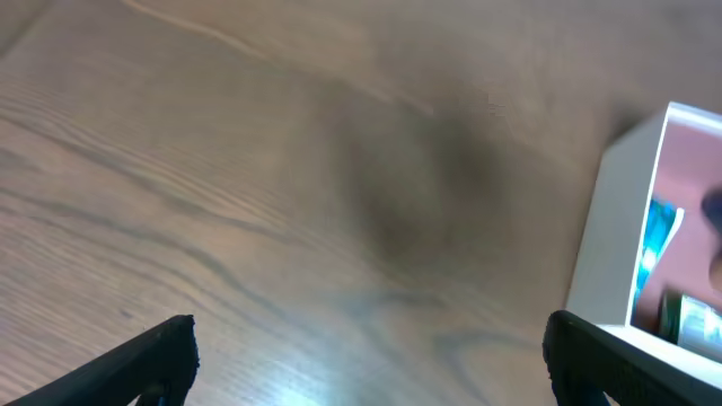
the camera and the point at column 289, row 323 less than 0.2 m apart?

No.

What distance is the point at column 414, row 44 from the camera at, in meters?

The depth is 0.426 m.

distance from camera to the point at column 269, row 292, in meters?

Maybe 0.346 m.

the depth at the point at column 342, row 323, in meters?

The depth is 0.338 m.

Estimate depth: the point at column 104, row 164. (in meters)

Estimated at 0.386 m.

